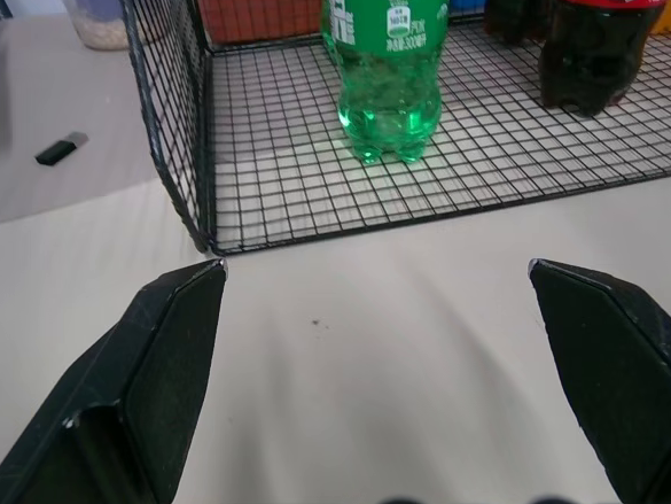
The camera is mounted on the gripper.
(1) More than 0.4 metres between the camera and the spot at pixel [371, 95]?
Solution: no
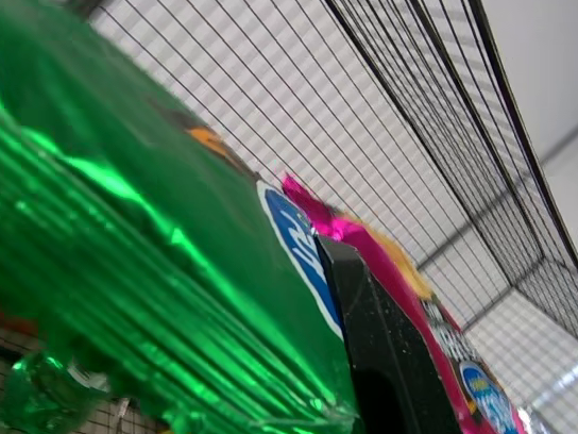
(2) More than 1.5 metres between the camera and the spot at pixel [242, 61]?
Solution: no
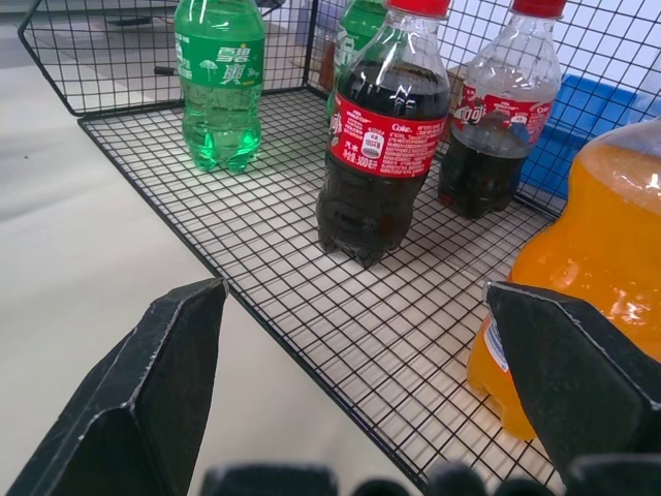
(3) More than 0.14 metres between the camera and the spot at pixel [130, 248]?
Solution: yes
